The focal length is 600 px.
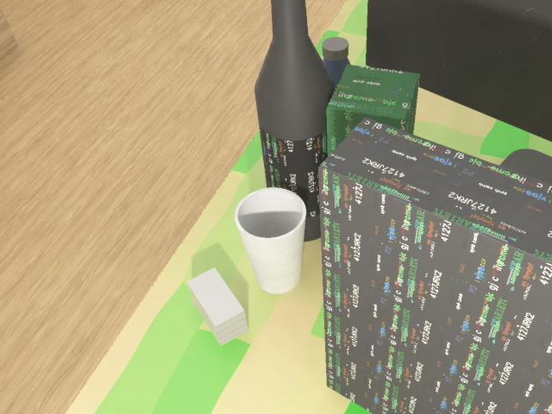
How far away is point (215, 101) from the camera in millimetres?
2144

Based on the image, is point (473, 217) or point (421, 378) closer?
point (473, 217)

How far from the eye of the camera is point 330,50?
2.176 feet

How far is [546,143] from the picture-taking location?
2.475 ft

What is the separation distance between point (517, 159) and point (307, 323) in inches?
13.40

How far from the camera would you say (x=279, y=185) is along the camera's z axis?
618 mm

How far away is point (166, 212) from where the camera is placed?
1781 mm

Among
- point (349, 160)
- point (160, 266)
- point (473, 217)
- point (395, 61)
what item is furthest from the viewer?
point (160, 266)

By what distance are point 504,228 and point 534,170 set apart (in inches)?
17.67

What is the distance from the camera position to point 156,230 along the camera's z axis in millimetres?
1733

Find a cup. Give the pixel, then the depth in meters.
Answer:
(271,222), 0.622 meters

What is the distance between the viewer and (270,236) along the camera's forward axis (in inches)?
25.02

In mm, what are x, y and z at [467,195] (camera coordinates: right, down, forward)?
(105, -6, 325)

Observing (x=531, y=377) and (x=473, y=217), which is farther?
(x=531, y=377)

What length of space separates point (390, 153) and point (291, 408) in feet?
0.952

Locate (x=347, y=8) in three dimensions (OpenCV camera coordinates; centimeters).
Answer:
(12.3, -34.4, 102.8)

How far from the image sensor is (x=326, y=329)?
1.573 feet

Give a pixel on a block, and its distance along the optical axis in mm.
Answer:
[218,306], 580 mm

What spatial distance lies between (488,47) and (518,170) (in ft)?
0.601
